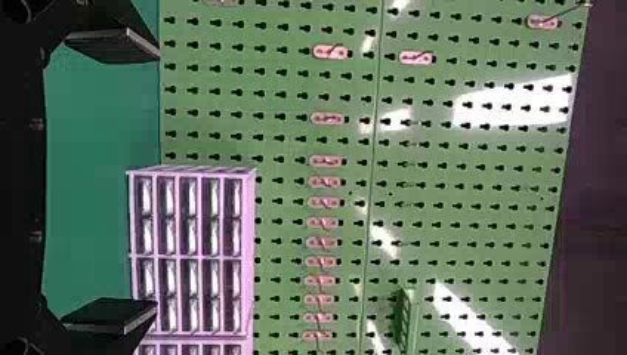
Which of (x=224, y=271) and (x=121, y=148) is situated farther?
(x=224, y=271)

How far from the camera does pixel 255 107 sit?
0.733 metres

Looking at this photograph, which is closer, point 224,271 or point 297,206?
point 224,271

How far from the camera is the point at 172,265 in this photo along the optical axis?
2.017 ft

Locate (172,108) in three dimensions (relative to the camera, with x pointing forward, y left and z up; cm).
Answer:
(72.3, 32.0, 16.1)

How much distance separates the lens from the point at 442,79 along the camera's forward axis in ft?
2.467

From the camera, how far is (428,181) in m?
0.782

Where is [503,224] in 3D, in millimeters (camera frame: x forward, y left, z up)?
(810, -487, -113)

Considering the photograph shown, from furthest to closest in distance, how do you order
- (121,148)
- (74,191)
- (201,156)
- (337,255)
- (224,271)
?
1. (337,255)
2. (201,156)
3. (224,271)
4. (121,148)
5. (74,191)

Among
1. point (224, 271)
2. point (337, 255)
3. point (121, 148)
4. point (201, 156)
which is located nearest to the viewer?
point (121, 148)

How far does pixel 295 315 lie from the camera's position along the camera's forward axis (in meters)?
0.827

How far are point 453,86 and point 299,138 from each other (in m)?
0.386

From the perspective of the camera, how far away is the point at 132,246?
60.3 cm

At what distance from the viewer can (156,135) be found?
2.327 feet

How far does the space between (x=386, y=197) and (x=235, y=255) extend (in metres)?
0.382

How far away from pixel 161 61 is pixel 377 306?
78.3 cm

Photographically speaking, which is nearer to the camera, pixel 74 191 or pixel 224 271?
pixel 74 191

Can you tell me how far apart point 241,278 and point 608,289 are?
1.067 meters

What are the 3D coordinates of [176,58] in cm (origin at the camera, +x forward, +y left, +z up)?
(70.7, 30.4, 27.0)

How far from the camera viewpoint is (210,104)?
72.5 centimetres

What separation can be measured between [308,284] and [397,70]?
22.08 inches

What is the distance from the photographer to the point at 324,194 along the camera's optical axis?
0.771m

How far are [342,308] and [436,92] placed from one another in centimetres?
58.2
